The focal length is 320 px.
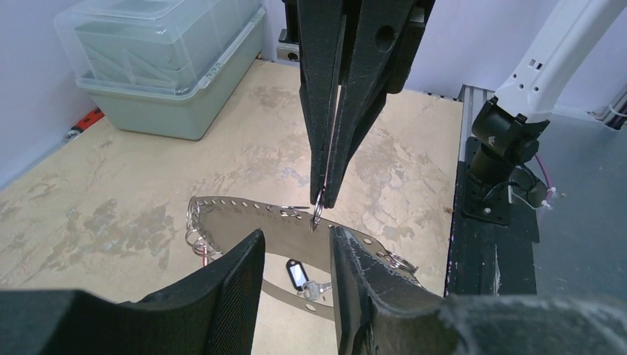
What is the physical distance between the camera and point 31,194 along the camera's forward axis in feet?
1.682

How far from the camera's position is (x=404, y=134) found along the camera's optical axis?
63.8cm

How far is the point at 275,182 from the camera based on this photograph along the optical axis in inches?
21.38

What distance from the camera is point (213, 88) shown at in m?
0.593

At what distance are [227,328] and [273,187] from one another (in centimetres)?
45.7

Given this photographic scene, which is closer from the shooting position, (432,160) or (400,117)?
(432,160)

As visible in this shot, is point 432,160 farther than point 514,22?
No

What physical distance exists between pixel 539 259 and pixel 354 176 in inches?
11.75

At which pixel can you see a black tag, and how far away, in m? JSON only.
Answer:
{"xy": [299, 276], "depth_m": 0.429}

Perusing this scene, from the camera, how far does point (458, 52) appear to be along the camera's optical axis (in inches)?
27.71

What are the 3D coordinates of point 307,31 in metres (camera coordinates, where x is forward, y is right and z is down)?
(0.129, -0.004, -0.061)

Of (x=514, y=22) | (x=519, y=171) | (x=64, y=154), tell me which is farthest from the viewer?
(x=514, y=22)

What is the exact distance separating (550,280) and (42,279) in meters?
0.680

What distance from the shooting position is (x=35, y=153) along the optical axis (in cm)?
58.5

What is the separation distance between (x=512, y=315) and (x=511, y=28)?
30.72 inches

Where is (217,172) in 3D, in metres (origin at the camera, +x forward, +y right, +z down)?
(0.554, -0.177, -0.013)

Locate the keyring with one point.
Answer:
(196, 239)

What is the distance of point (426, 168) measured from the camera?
1.883ft

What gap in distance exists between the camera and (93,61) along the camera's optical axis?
0.504 meters
